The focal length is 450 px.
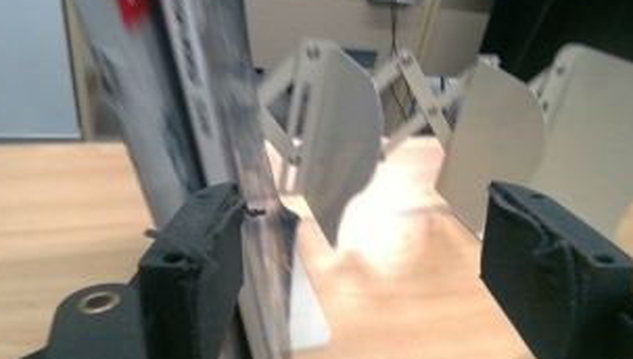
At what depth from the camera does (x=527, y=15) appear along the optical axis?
1486mm

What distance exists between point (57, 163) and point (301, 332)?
0.918 feet

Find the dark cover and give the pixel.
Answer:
(189, 76)

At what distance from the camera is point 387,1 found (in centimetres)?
161.2

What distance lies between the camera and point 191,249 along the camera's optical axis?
2.73 inches

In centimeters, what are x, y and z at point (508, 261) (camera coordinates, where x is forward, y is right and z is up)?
(9.0, 3.8, -1.6)

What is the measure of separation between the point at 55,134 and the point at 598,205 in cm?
156.1

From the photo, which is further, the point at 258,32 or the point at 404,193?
the point at 258,32

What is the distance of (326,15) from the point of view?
1.579 m

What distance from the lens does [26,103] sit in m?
1.402

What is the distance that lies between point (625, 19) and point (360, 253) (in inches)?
59.12

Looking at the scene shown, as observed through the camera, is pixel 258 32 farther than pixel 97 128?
No

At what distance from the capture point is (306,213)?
1.344ft

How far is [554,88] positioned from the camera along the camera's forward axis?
42.4cm

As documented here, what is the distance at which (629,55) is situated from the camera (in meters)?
1.400

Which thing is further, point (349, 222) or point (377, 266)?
point (349, 222)

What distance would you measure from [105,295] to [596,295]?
7.3 cm

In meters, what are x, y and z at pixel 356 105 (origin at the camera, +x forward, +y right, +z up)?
(0.302, 0.026, 0.049)
